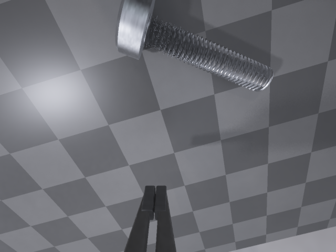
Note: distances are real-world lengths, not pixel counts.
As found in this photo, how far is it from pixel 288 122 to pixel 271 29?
9.5 cm

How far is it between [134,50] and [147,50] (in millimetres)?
33

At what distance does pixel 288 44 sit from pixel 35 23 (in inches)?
7.74

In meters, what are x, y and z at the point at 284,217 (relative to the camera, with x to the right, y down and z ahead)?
(0.180, 0.141, 0.239)

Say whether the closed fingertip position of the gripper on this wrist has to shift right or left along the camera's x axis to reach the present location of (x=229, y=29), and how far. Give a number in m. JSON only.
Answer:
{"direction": "right", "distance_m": 0.057}

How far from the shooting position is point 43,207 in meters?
0.190

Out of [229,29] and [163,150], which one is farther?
[163,150]

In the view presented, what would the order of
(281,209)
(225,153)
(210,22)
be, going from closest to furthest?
(210,22), (225,153), (281,209)

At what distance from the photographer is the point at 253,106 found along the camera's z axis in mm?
152

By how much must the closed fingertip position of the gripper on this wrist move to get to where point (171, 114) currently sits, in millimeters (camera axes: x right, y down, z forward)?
(12, -59, 34)

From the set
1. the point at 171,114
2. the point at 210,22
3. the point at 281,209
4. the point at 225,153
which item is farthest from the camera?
the point at 281,209

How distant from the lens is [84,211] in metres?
0.198

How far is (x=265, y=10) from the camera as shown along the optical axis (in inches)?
4.64

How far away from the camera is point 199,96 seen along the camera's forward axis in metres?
0.144

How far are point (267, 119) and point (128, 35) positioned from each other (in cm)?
15.2

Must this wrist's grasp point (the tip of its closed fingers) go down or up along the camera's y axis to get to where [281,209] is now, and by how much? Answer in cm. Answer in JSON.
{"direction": "down", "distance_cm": 7.5}

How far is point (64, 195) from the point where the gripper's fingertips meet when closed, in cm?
13.8

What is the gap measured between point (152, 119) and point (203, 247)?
249 millimetres

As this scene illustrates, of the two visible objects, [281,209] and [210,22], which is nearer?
[210,22]

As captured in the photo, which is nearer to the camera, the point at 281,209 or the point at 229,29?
the point at 229,29

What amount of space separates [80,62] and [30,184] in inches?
5.95

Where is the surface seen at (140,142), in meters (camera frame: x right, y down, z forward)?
(-0.028, 0.017, 0.160)

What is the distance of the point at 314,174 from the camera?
20.2 centimetres

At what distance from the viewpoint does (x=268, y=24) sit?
0.401ft

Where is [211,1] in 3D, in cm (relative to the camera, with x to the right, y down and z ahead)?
(3.2, -9.1, 11.3)

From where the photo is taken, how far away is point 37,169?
0.165 m

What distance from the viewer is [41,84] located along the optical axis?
0.129m
